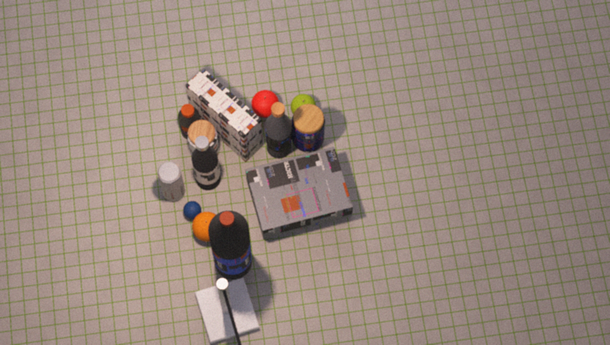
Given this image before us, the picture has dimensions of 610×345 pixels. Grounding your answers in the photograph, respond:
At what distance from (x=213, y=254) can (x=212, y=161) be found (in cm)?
21.2

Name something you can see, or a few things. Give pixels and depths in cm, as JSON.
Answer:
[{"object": "can", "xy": [171, 181], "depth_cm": 288.3}]

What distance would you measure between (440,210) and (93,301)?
83.1 cm

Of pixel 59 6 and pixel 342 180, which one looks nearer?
pixel 342 180

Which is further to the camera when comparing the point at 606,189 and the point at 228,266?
the point at 606,189

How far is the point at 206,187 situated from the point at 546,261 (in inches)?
31.89

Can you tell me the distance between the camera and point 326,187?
2953 millimetres

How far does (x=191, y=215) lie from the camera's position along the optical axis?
9.706 ft

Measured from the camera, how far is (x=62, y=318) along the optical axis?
2904 millimetres

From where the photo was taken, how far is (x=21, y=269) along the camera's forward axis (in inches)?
115.92

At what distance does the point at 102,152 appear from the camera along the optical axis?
3.05m

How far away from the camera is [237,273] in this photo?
2.90 metres

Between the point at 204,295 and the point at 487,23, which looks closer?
the point at 204,295

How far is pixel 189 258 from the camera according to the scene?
2957 millimetres

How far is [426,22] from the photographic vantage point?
10.430 feet

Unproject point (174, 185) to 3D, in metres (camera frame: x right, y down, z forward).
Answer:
(-0.297, 0.030, 2.907)

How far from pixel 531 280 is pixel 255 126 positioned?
2.387ft

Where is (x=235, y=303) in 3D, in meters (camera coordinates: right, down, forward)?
(-0.158, 0.298, 2.904)
